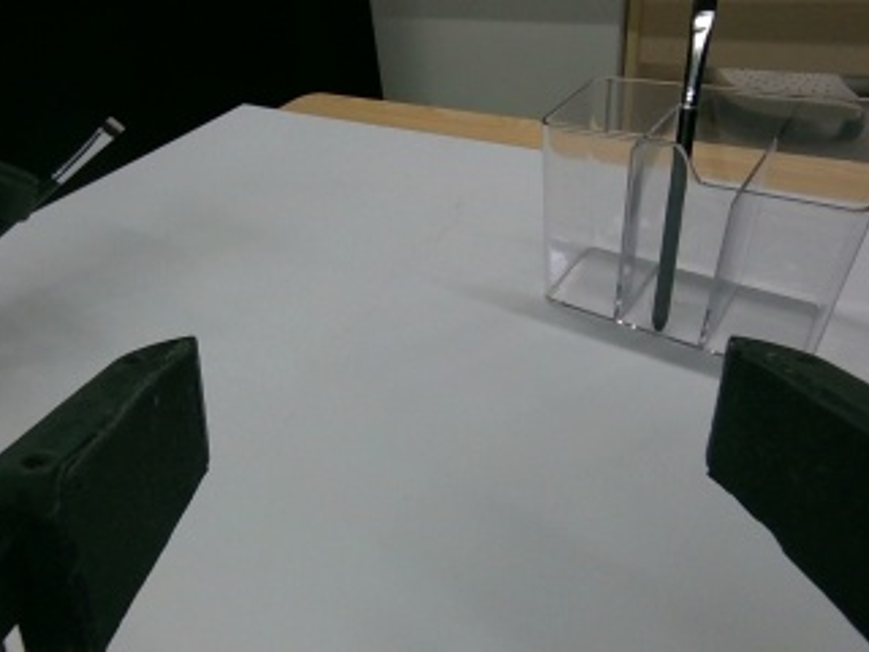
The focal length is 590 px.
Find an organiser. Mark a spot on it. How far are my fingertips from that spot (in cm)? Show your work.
Where the fingertips would meet: at (449, 360), depth ≈ 11.2 cm
Organiser: at (786, 169), depth ≈ 26.1 cm
Forward = object depth - fingertip depth = 26.1 - 11.2 = 14.9 cm
Right of the fingertips ≈ 16.2 cm
Down from the fingertips ≈ -7.6 cm
Straight-line distance = √(forward² + right² + down²) = √(14.9² + 16.2² + (-7.6)²) = 23.3 cm
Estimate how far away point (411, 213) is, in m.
0.419
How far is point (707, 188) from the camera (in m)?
0.230
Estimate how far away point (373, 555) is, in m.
0.225
